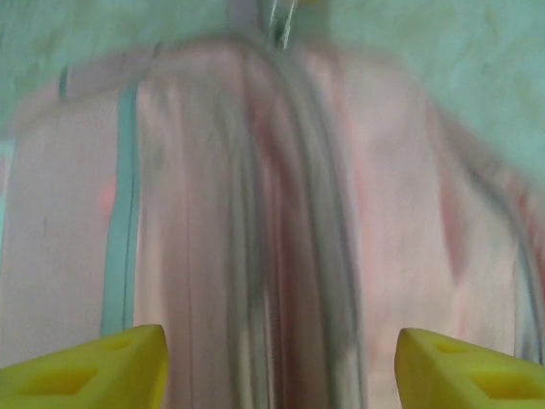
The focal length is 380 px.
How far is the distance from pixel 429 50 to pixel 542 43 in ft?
0.199

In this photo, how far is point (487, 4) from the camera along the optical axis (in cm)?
23.2

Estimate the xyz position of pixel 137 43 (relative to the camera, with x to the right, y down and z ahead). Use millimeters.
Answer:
(-126, -151, 358)

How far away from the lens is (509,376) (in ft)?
0.229

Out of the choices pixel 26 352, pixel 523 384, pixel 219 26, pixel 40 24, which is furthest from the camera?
pixel 40 24

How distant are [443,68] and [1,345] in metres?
0.282

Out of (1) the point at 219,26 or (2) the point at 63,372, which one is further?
(1) the point at 219,26

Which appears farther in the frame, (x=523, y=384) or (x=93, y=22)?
(x=93, y=22)

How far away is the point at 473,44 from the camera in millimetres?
229

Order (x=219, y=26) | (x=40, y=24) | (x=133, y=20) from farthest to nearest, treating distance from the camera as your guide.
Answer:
(x=40, y=24) → (x=133, y=20) → (x=219, y=26)

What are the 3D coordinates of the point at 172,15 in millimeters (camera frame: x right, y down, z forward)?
(-91, -172, 347)

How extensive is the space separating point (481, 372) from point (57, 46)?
481 mm

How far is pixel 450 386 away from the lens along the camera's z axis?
0.213 feet

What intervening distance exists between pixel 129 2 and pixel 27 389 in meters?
0.402

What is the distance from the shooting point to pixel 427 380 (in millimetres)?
75

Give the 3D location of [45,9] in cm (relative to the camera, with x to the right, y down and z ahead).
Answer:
(-26.1, -22.5, 43.9)

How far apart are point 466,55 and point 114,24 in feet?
1.070

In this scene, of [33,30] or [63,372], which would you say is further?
[33,30]

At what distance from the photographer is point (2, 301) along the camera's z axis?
7.16 inches

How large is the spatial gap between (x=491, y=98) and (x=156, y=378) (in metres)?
0.226

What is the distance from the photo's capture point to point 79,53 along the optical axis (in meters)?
0.392

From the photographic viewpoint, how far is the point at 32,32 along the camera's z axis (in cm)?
44.0

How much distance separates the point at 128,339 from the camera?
82 mm
